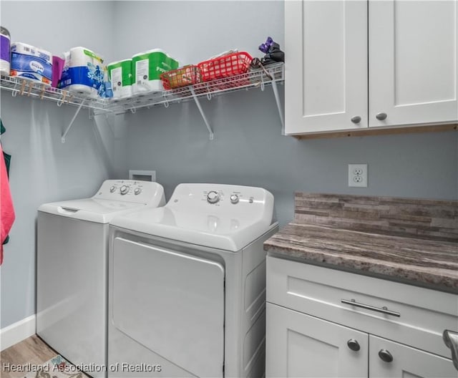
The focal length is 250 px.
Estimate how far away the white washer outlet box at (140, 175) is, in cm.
226.6
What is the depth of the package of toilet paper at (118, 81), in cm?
182.8
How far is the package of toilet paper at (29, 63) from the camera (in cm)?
146.2
